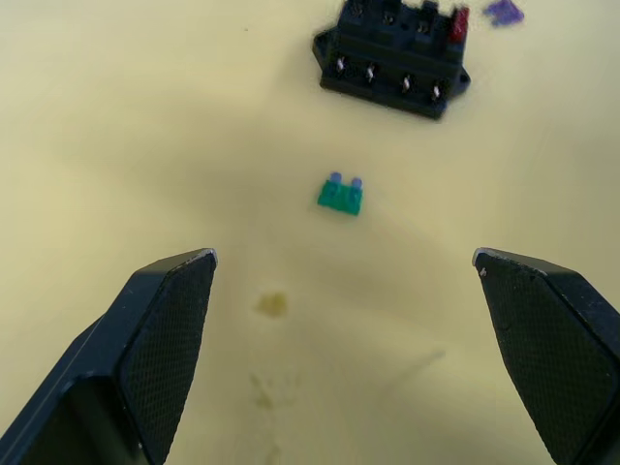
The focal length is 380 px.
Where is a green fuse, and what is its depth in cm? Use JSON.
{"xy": [341, 198], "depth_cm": 16.1}
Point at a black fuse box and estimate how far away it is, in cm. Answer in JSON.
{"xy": [392, 53], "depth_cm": 17.3}
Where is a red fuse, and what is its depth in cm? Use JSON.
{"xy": [459, 34], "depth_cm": 16.8}
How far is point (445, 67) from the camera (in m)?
0.171
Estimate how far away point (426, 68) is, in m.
0.173
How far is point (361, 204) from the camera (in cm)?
16.2
